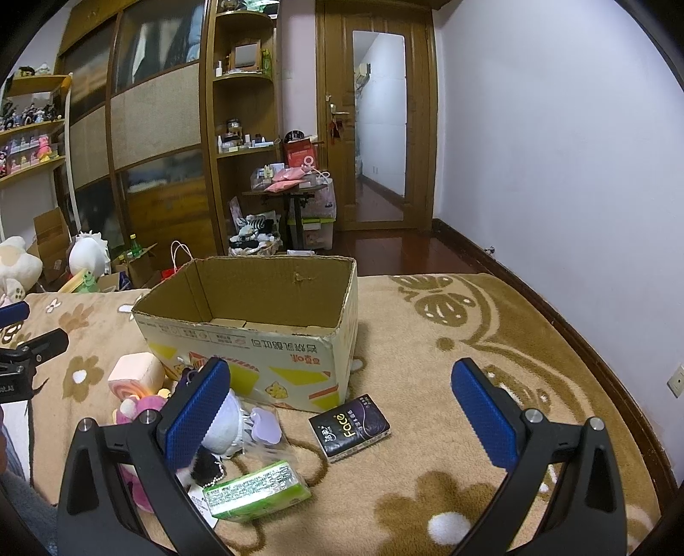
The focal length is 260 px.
the green tissue pack near 257,492 further than 10 in from cam
Answer yes or no.
Answer:
No
How much distance separates the camera from the dark tissue pack near 350,427 in inches?
Answer:
About 8.4 in
In this picture, how far from the camera is pixel 557,304 in inches?
Answer:
About 35.7 in
